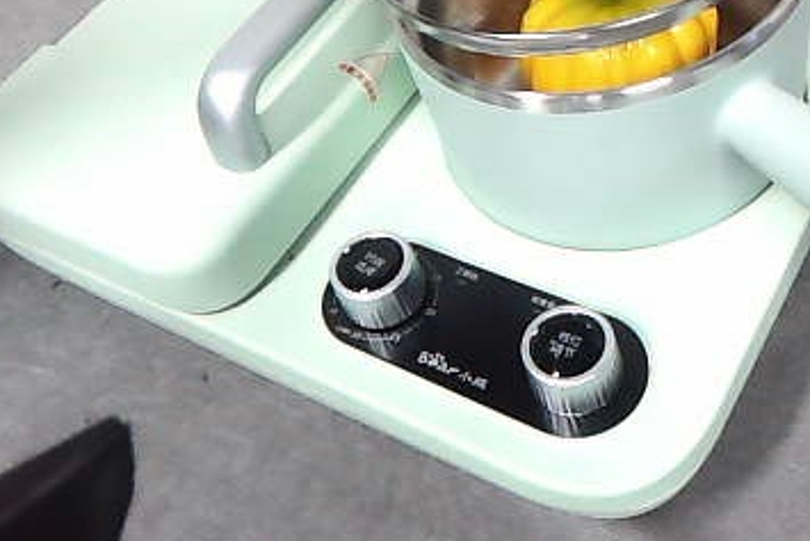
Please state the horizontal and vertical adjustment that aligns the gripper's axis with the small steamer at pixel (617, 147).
right: 3.5 centimeters / down: 3.6 centimeters
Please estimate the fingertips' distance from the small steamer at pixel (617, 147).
23.3 centimeters
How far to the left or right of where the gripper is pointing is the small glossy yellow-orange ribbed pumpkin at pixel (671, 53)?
right: 5.2 centimeters
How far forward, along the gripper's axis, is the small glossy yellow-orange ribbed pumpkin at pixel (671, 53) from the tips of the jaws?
22.9 centimeters
